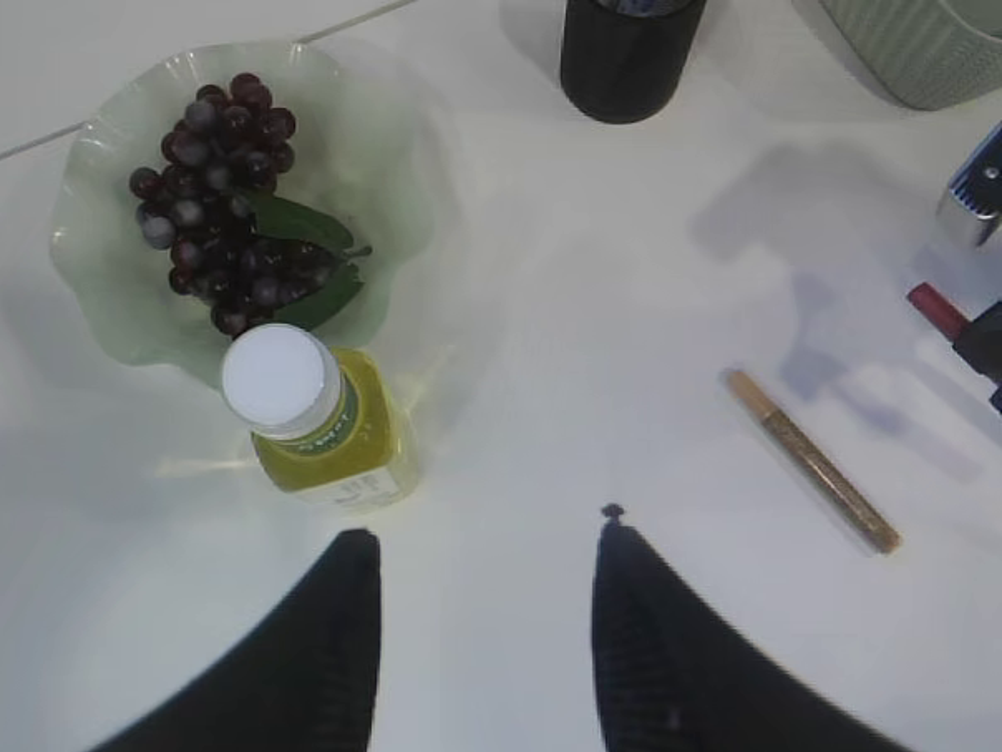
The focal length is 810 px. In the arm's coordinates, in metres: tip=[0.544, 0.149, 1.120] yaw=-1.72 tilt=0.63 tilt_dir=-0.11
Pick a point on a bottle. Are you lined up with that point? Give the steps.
Bottle: at (316, 417)
Spot straight below the gripper: (497, 590)
Gap right in the image ≈ -0.066 m
Gap up in the image ≈ 0.061 m
Image right, in the arm's axes = (cos(yaw), sin(yaw)) = (cos(-1.72), sin(-1.72)) = (-0.149, -0.989)
Image up, in the arm's axes = (-sin(yaw), cos(yaw)) = (0.989, -0.149)
Move = gap right × image right + gap up × image up = -0.066 × (-0.149, -0.989) + 0.061 × (0.989, -0.149) = (0.070, 0.056) m
Target = tip + move = (0.544, 0.149) + (0.070, 0.056) = (0.614, 0.205) m
Distance to move = √(0.070² + 0.056²) = 0.090 m
Lined up (within 0.02 m)? 0.090 ≥ 0.02, so no
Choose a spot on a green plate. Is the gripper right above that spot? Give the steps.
Green plate: at (108, 291)
Spot straight below the gripper: (497, 590)
Gap right in the image ≈ -0.224 m
Gap up in the image ≈ 0.167 m
Image right, in the arm's axes = (cos(yaw), sin(yaw)) = (cos(-1.72), sin(-1.72)) = (-0.149, -0.989)
Image up, in the arm's axes = (-sin(yaw), cos(yaw)) = (0.989, -0.149)
Move = gap right × image right + gap up × image up = -0.224 × (-0.149, -0.989) + 0.167 × (0.989, -0.149) = (0.199, 0.197) m
Target = tip + move = (0.544, 0.149) + (0.199, 0.197) = (0.743, 0.346) m
Distance to move = √(0.199² + 0.197²) = 0.280 m
Lined up (within 0.02 m)? 0.280 ≥ 0.02, so no
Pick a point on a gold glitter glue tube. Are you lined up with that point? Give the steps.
Gold glitter glue tube: at (812, 462)
Spot straight below the gripper: (497, 590)
Gap right in the image ≈ 0.179 m
Gap up in the image ≈ 0.072 m
Image right, in the arm's axes = (cos(yaw), sin(yaw)) = (cos(-1.72), sin(-1.72)) = (-0.149, -0.989)
Image up, in the arm's axes = (-sin(yaw), cos(yaw)) = (0.989, -0.149)
Move = gap right × image right + gap up × image up = 0.179 × (-0.149, -0.989) + 0.072 × (0.989, -0.149) = (0.045, -0.188) m
Target = tip + move = (0.544, 0.149) + (0.045, -0.188) = (0.589, -0.039) m
Distance to move = √(0.045² + (-0.188)²) = 0.193 m
Lined up (within 0.02 m)? 0.193 ≥ 0.02, so no
